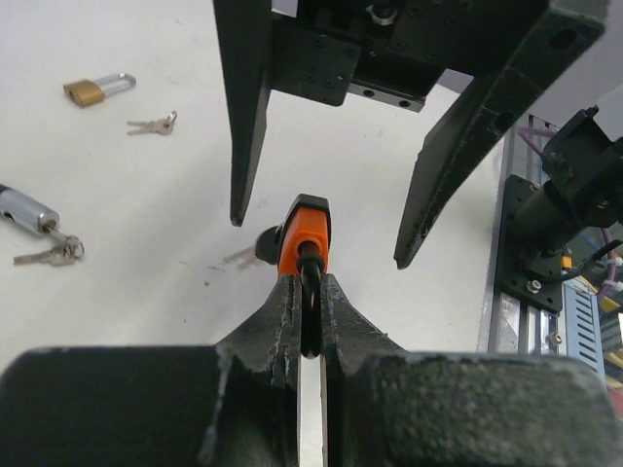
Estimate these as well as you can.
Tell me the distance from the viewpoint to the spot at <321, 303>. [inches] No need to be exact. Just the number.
4
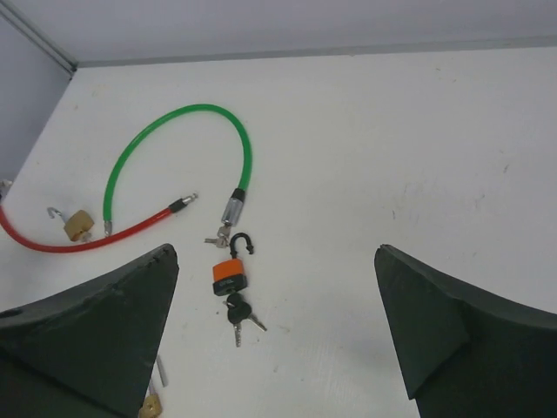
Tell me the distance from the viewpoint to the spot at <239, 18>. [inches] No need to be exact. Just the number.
24
